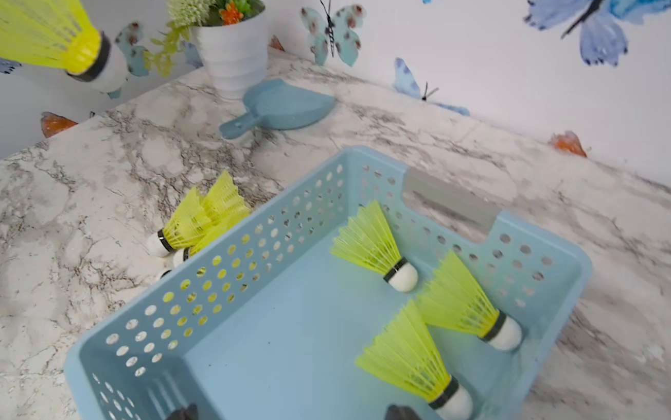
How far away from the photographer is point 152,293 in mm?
225

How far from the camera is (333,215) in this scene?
0.37 m

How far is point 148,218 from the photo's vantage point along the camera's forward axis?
0.39 meters

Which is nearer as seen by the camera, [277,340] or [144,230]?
[277,340]

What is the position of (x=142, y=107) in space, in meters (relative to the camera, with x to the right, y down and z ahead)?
(-0.349, -0.172, 0.585)

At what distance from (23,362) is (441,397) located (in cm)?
35.3

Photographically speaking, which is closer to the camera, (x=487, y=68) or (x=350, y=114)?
(x=487, y=68)

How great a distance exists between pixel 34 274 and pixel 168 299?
0.23 m

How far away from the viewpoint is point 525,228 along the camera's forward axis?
275 millimetres

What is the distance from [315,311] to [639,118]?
0.40m

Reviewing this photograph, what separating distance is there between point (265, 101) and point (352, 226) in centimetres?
34.7

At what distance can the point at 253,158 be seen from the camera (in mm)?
477

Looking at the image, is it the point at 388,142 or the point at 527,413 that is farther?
the point at 388,142

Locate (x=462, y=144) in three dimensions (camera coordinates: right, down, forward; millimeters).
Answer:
(162, -79, 498)

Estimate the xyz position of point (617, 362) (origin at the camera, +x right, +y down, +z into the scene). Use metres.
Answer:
(0.212, 0.111, 0.295)

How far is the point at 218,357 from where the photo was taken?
275 mm

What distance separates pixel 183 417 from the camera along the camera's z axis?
0.08 m

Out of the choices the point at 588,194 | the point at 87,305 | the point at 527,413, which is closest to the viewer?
the point at 527,413

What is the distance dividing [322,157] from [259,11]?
0.26 m

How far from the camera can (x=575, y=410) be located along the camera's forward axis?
0.878ft

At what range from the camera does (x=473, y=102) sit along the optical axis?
1.762 feet

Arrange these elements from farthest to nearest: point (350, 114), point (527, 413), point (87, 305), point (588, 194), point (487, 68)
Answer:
point (350, 114), point (487, 68), point (588, 194), point (87, 305), point (527, 413)

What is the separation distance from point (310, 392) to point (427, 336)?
0.10 metres
